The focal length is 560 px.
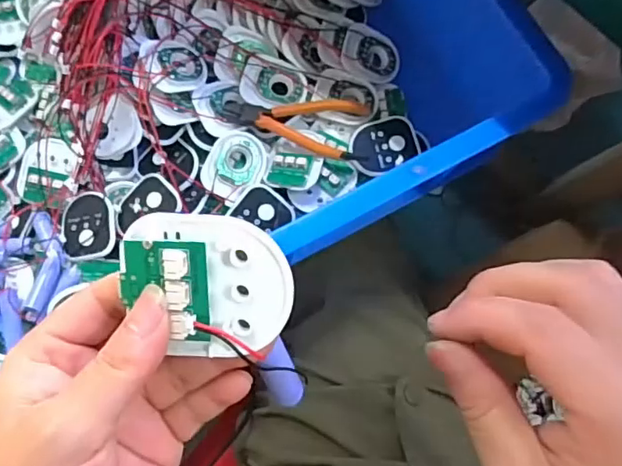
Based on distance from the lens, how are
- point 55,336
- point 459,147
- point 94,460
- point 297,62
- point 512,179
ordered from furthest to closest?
point 512,179
point 297,62
point 459,147
point 55,336
point 94,460

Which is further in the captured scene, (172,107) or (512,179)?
(512,179)

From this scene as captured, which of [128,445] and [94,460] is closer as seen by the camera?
[94,460]

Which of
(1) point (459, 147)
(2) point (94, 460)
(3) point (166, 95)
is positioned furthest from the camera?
(3) point (166, 95)

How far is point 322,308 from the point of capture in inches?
18.37

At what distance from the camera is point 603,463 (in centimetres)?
16.6

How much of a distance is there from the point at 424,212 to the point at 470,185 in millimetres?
95

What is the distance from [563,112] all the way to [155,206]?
0.767 m

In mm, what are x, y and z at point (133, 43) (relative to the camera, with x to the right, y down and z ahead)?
(-148, -159, 453)

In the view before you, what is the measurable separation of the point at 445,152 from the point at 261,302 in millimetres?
250

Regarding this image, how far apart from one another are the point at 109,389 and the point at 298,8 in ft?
1.361

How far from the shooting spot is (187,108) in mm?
465

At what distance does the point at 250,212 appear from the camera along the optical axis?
0.466 metres

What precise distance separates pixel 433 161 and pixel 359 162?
9.3cm

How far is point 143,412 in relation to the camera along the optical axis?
0.667 feet

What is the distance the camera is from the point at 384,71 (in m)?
0.517

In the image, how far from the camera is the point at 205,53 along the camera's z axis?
0.478m

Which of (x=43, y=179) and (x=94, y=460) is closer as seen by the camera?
(x=94, y=460)

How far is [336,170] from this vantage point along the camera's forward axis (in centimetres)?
48.1

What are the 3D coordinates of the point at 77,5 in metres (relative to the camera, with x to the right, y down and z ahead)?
(-0.181, -0.177, 0.417)

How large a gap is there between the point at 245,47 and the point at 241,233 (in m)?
0.349

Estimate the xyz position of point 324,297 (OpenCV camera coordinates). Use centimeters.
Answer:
(1.1, 5.4, 46.9)

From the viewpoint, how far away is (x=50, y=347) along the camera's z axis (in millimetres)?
182
